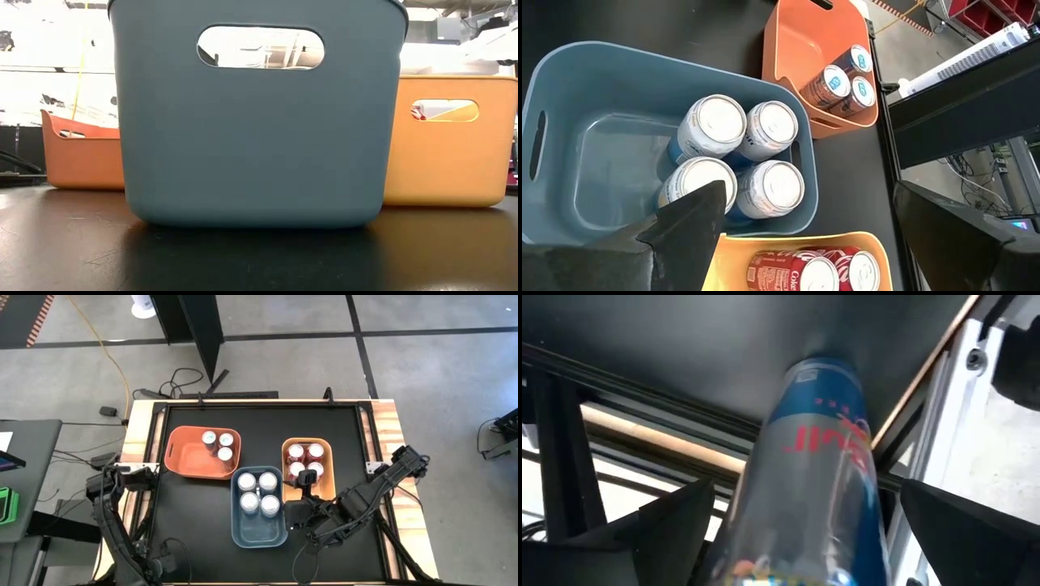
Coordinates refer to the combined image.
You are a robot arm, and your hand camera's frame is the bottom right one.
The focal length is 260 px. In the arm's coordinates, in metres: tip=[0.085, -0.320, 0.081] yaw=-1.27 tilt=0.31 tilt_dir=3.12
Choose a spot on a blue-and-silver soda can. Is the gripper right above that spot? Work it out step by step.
Blue-and-silver soda can: pixel (817, 464)
Going straight down, the gripper lands at: (810, 409)
Gap right in the picture: about 0.003 m
Gap up in the picture: about 0.025 m (measured parallel to the ground, though from here the point appears below the landing spot)
Picture right, in the arm's axes = (cos(yaw), sin(yaw)) = (cos(-1.27), sin(-1.27)) = (0.296, -0.955)
Picture up, in the arm's axes = (-sin(yaw), cos(yaw)) = (0.955, 0.296)
Move = gap right * picture right + gap up * picture up = 0.003 * (0.296, -0.955) + 0.025 * (0.955, 0.296) = (0.025, 0.005) m
Target = tip + move = (0.085, -0.320) + (0.025, 0.005) = (0.110, -0.315) m
Length of the move = sqrt(0.025^2 + 0.005^2) = 0.025 m
Lined up (within 0.02 m)? 0.025 >= 0.02, so no
